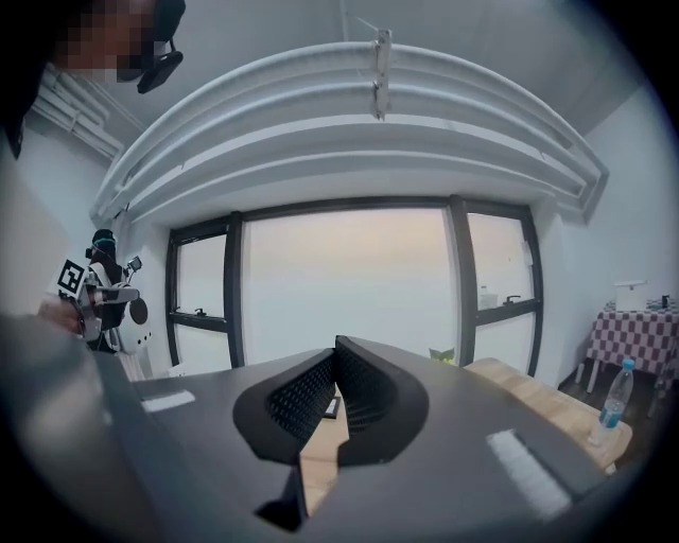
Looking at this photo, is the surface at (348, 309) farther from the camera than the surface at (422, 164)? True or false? True.
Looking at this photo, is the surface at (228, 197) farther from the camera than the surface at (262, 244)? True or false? False.
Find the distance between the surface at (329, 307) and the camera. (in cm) 103.8 centimetres.
